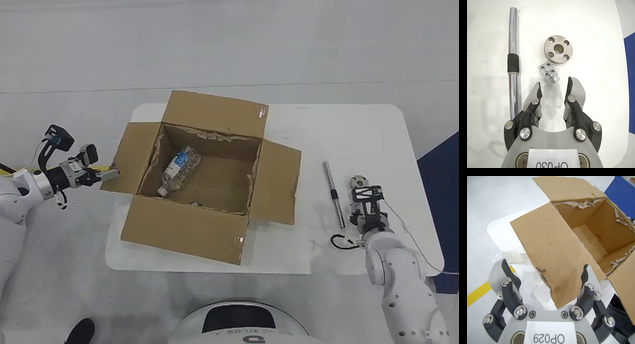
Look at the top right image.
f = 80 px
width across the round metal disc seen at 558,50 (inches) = 2
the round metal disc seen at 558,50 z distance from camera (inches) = 6
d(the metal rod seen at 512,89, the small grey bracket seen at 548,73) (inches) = 3
